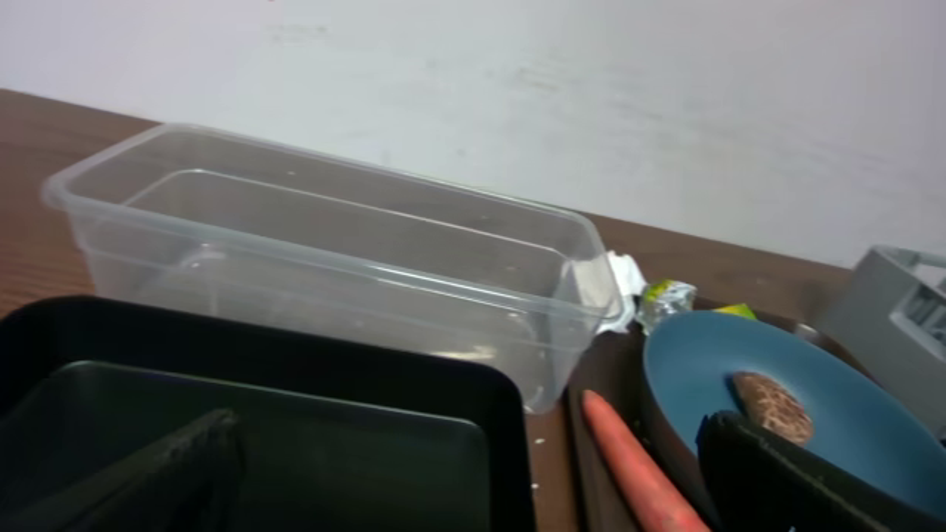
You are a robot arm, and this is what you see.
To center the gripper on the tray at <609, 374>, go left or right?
Right
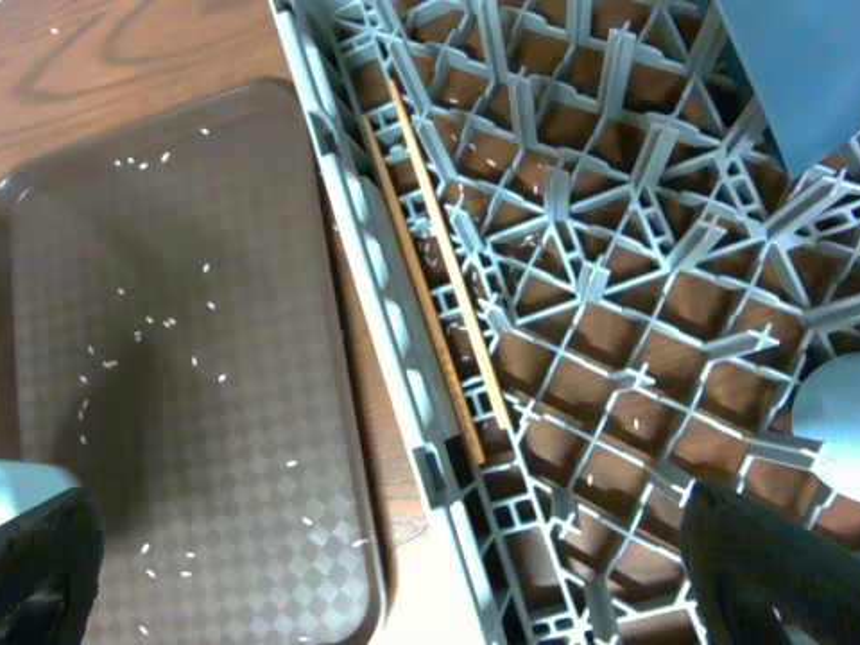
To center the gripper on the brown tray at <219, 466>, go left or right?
Left
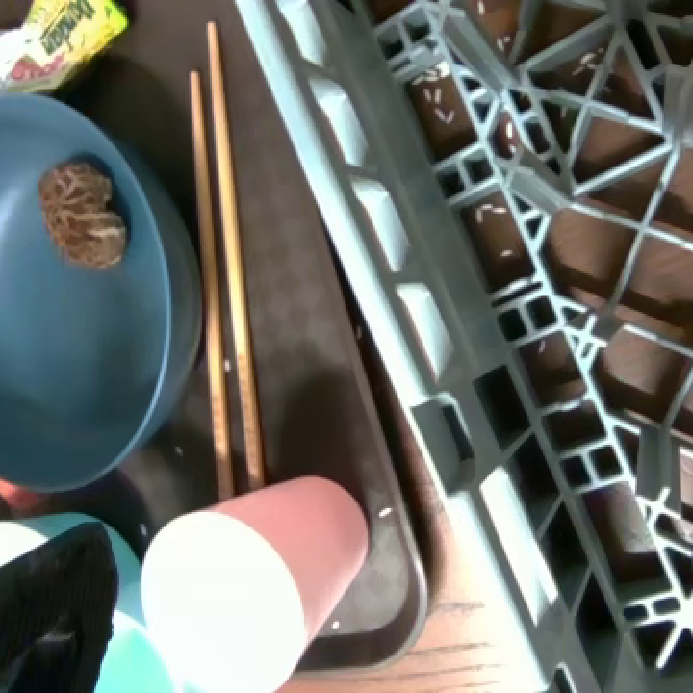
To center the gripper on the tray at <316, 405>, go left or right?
Left
